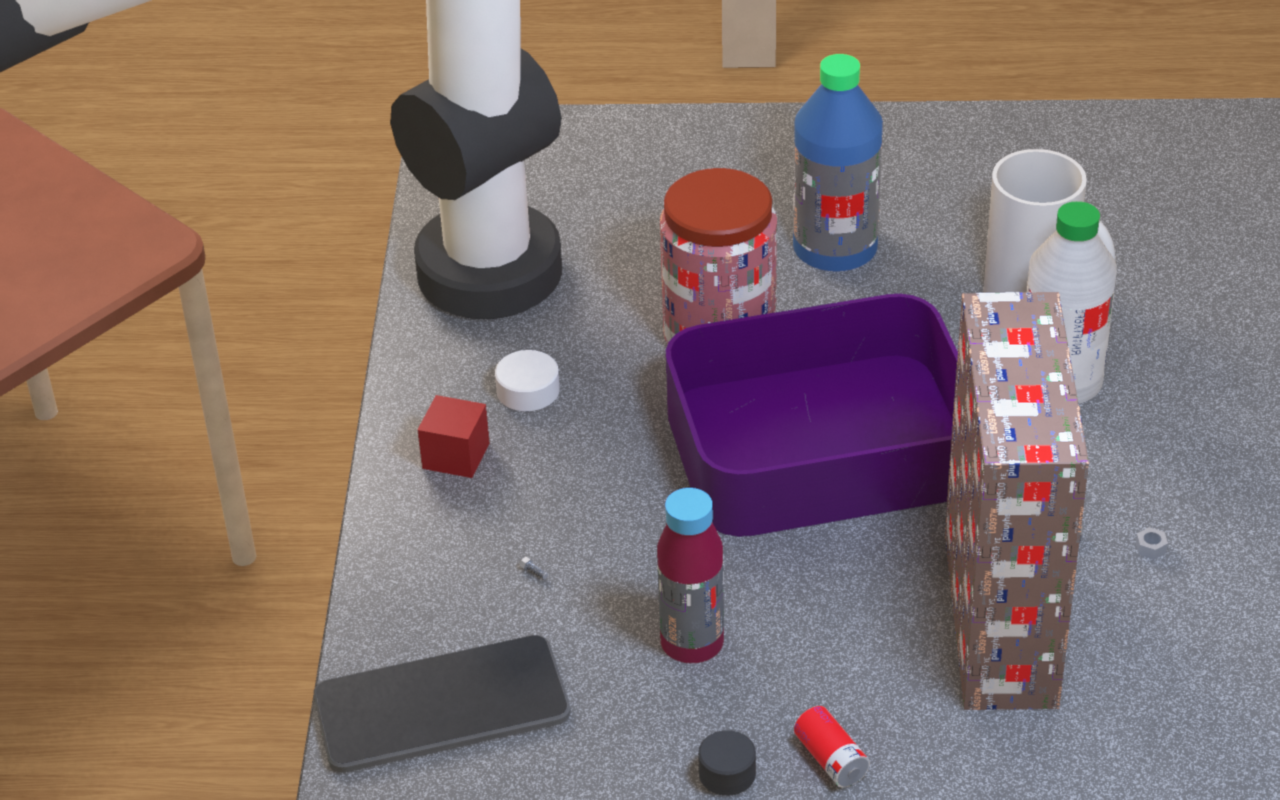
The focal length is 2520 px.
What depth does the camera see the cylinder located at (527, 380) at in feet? approx. 6.2 ft
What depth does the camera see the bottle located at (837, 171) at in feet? approx. 6.3 ft
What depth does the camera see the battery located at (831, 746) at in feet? approx. 5.3 ft
